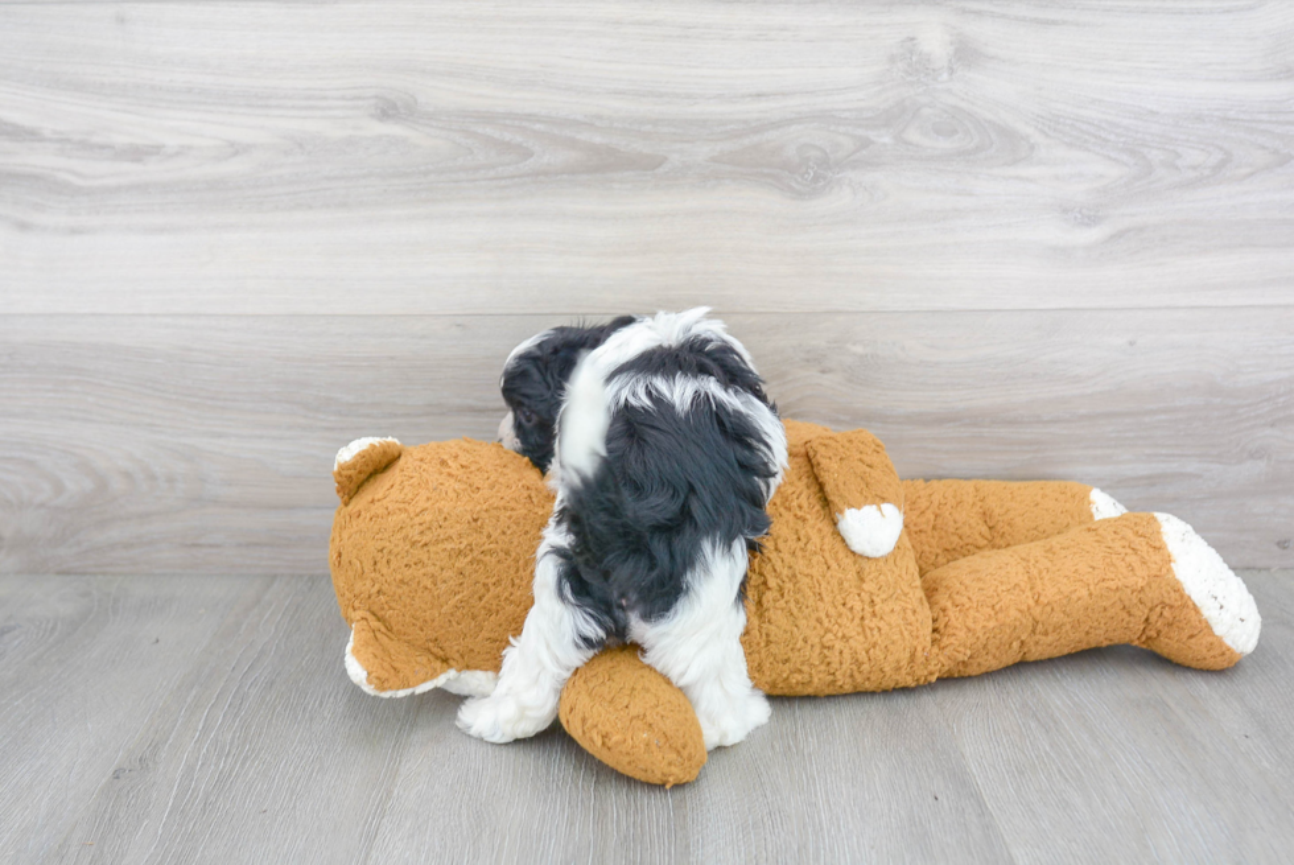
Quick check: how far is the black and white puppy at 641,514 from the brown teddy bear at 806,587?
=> roughly 15.5 cm
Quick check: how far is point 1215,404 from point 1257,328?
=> roughly 6.5 cm
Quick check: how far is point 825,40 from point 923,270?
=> roughly 18.2 cm
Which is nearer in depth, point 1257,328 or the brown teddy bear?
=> the brown teddy bear
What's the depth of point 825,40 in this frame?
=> roughly 91.8 cm
